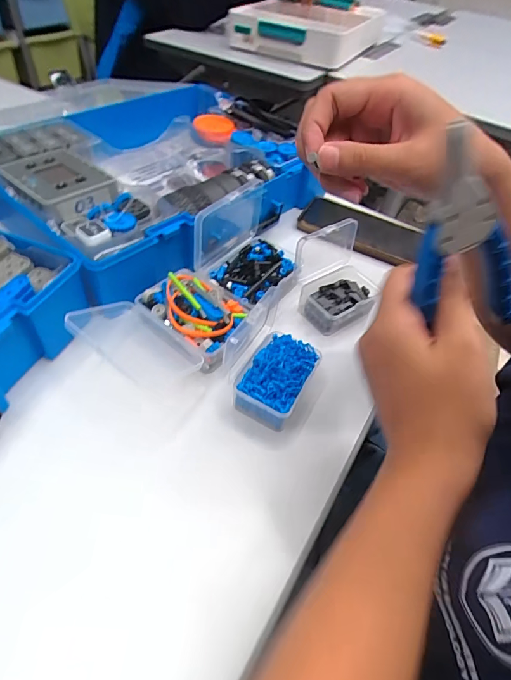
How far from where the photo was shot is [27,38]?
154.7cm

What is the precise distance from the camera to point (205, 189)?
0.401m

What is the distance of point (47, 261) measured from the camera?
32.1cm

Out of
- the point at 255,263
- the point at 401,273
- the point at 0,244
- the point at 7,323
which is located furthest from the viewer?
the point at 255,263

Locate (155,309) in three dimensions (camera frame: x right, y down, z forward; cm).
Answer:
(-8.9, -2.7, 34.4)

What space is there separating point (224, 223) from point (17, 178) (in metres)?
0.198

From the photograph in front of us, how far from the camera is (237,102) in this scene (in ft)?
1.685

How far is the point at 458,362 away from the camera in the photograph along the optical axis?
0.649ft

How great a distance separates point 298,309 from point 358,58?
822mm

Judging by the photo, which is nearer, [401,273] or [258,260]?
[401,273]

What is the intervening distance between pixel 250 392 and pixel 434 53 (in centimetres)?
116.9

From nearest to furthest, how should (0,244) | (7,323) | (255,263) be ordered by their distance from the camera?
(7,323)
(0,244)
(255,263)

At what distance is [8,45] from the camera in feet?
5.011

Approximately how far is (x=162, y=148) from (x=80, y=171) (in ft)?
0.767

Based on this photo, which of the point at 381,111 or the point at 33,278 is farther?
the point at 33,278

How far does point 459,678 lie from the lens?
17.0 cm

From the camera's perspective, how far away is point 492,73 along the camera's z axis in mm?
1186

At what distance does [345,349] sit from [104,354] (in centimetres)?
21.8

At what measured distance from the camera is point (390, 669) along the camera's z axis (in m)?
0.163

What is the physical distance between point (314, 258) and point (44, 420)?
29.0 cm

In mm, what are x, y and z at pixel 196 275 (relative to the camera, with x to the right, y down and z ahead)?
(-57, -63, 380)

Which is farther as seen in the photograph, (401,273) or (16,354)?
(16,354)

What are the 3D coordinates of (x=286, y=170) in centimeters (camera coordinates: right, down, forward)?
(3.5, -19.3, 44.5)
